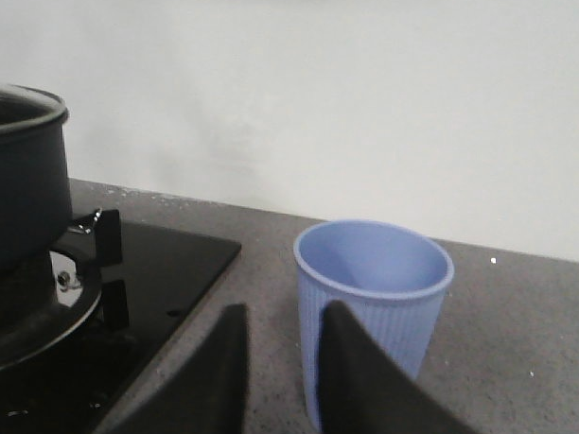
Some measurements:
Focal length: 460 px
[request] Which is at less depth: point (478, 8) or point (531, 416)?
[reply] point (531, 416)
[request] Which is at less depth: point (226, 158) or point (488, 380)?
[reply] point (488, 380)
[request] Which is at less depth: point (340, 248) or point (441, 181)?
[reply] point (340, 248)
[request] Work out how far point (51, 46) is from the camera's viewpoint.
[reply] 52.2 cm
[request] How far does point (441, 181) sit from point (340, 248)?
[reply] 25.9 cm
